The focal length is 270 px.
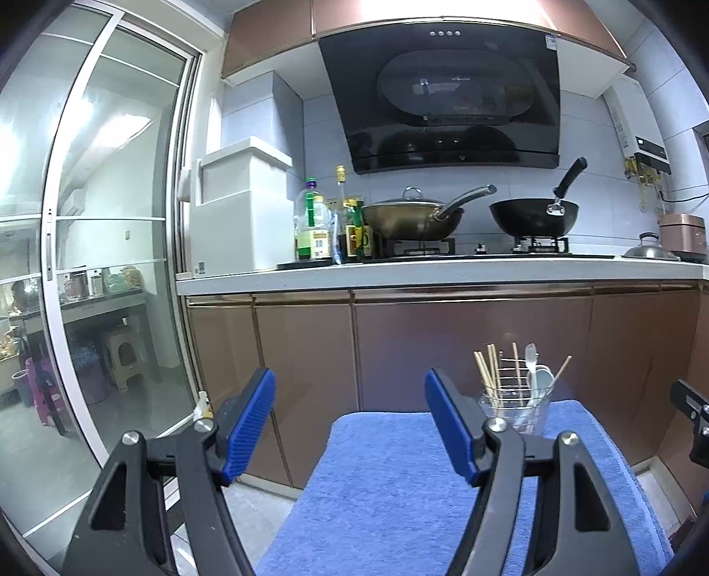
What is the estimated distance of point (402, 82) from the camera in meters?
0.664

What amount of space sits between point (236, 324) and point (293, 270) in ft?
0.769

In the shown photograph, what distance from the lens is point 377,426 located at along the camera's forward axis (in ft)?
1.788

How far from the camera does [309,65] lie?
78.8 centimetres

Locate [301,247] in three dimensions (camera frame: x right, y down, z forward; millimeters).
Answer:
(-147, -154, 806)

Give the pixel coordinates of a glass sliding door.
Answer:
[89,266]

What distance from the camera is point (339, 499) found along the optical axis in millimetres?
343

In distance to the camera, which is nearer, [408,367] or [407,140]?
[408,367]

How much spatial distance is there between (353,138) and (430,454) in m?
1.033

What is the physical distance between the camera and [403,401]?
23.22 inches

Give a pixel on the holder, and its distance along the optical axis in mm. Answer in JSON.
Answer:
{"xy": [516, 410], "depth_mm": 384}

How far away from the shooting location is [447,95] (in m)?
0.640

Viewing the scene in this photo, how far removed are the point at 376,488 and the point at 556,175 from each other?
4.207ft

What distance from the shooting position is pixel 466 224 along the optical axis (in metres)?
1.002

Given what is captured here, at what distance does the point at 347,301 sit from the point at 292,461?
54.3 cm

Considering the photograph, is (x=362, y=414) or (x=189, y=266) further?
(x=189, y=266)

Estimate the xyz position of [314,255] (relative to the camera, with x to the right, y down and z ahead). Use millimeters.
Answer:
(-107, -125, 790)

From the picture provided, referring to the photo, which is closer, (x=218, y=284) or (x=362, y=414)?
(x=362, y=414)

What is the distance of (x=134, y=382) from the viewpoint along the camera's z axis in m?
0.716

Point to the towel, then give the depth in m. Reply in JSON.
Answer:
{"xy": [390, 496], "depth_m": 0.340}
